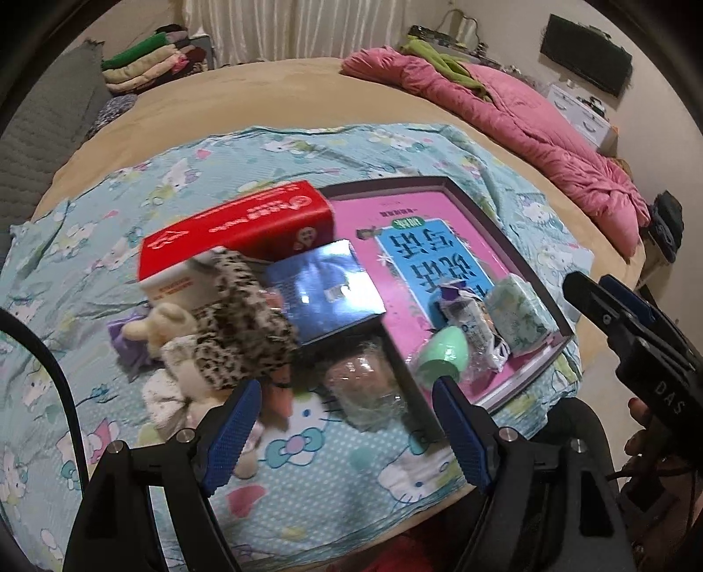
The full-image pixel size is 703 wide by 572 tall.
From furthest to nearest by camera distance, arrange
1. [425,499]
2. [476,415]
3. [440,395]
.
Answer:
[425,499] > [440,395] > [476,415]

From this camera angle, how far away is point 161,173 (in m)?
0.363

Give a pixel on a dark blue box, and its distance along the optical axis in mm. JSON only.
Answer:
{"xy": [325, 291], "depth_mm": 200}

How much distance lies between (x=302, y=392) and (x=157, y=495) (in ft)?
0.554

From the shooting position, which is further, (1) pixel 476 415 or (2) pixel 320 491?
(2) pixel 320 491

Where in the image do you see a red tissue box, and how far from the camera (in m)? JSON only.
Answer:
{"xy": [237, 229], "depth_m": 0.197}

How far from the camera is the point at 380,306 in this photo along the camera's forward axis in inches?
7.83

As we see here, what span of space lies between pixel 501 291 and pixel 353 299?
16.1cm

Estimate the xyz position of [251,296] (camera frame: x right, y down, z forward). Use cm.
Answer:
(-5.5, -0.6, 14.5)

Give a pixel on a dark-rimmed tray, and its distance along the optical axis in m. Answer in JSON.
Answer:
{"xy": [469, 236], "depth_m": 0.342}

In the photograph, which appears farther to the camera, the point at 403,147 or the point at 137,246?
the point at 403,147

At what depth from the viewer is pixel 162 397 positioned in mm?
162

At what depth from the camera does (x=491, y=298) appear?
0.257 m

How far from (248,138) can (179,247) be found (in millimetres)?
386

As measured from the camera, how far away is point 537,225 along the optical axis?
1.290ft

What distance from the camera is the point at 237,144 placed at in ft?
1.379

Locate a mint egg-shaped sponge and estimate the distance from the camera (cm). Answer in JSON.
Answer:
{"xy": [440, 352], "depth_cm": 20.3}

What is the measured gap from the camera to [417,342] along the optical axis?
0.818 feet

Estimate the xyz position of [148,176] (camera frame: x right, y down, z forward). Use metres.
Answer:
(-0.375, -0.246, 0.357)

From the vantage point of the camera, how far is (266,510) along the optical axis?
159mm

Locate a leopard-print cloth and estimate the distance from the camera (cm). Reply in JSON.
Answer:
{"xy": [246, 326], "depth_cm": 15.2}

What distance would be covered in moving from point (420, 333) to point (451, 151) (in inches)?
18.68

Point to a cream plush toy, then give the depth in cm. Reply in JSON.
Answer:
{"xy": [163, 321], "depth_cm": 17.3}
